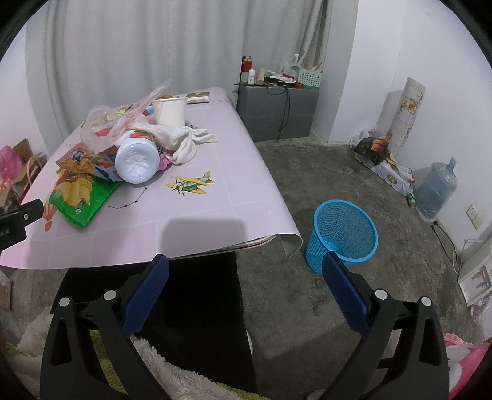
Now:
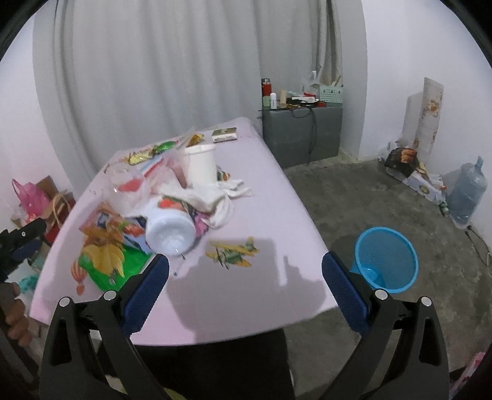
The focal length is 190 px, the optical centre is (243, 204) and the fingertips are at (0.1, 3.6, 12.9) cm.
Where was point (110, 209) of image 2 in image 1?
[85, 148]
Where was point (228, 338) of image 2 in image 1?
[181, 257]
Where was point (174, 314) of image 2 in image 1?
[131, 235]
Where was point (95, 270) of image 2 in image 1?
[63, 203]
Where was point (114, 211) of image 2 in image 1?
[89, 150]
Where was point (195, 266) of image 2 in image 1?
[154, 193]
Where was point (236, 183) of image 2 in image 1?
[201, 131]
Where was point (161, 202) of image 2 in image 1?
[132, 134]
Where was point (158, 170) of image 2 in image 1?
[132, 112]
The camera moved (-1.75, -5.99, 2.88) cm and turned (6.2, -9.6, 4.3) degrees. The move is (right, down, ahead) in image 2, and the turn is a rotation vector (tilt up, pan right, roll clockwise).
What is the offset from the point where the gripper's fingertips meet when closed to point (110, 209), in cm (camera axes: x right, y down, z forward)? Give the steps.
Same point in image 1: (85, 148)
Lens distortion: too large to triangulate
Depth by eye ~ 26.1 cm
Right of the camera ~ -22.4 cm
Down from the camera ~ 0.9 cm
Offset = (right, down, depth) - fingertips = (-22.4, 0.9, 26.1) - (0.1, 3.6, 12.9) = (-22.5, -2.7, 13.2) cm
If I closed now, would that point be between the fingertips? no
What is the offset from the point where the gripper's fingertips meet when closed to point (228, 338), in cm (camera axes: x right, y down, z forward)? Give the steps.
Same point in image 1: (181, 257)
Lens distortion: too large to triangulate
Depth by eye ~ 16.1 cm
Right of the camera ~ -1.6 cm
Down from the camera ~ 14.0 cm
Offset = (right, down, depth) - fingertips = (-1.6, 14.0, 16.1) - (0.1, 3.6, 12.9) = (-1.7, 10.4, 3.2) cm
If I closed now, would that point be between the fingertips? no
